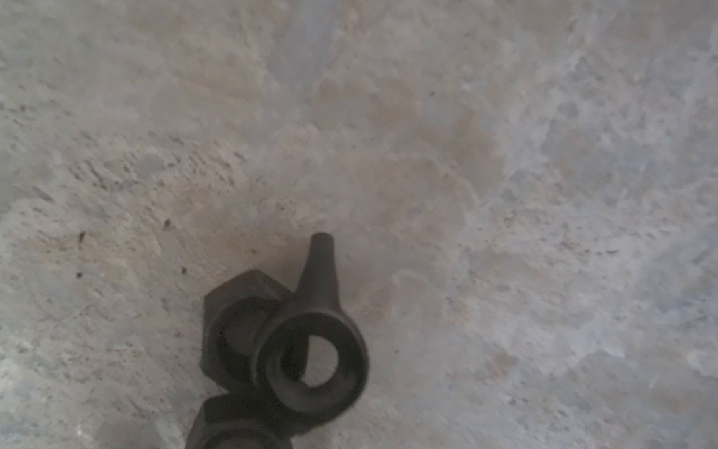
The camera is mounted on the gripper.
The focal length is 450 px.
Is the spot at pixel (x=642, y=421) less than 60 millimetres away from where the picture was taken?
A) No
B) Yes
A)
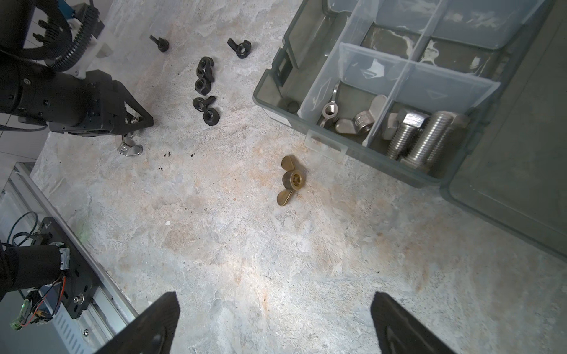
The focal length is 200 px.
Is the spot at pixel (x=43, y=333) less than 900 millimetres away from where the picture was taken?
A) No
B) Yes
B)
